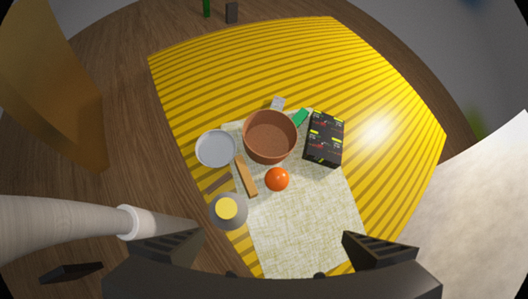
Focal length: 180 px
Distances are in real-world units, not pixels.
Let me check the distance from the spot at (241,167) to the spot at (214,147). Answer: roughly 4.0 inches
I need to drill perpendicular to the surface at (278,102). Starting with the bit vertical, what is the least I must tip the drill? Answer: roughly 0 deg
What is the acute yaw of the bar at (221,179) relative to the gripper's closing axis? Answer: roughly 44 deg
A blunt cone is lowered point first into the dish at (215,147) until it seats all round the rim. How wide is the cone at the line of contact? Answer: roughly 3.8 inches
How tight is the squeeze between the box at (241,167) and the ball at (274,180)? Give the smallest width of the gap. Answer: roughly 1.0 inches
